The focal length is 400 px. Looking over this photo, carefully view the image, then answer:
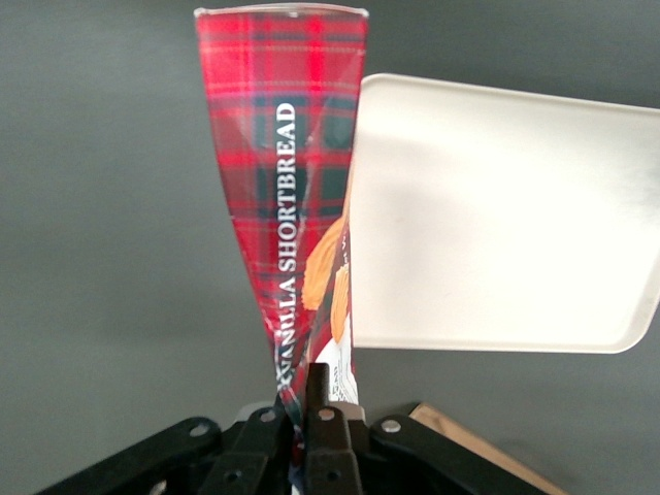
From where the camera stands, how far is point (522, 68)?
1.185 feet

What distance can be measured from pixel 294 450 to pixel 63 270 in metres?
0.351

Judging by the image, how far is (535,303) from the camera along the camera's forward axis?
1.445ft

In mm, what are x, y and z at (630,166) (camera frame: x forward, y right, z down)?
(402, 301, -87)

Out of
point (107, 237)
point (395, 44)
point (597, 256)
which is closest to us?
point (395, 44)

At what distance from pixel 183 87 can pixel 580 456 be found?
25.10 inches

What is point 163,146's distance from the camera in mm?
348

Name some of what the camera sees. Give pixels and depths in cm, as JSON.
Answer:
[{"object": "box", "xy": [286, 174], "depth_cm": 9.6}]

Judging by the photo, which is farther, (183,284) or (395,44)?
(183,284)

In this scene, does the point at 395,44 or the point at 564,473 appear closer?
the point at 395,44

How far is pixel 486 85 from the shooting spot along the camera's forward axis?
1.188ft

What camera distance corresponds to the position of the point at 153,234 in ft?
1.219

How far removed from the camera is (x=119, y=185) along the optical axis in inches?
13.94

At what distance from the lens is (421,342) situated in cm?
44.1

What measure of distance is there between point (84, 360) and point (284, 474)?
1.259ft

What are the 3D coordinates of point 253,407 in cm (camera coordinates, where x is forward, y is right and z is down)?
(44.4, -8.9, 17.3)

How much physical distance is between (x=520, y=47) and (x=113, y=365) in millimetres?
498

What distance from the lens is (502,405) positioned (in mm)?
483
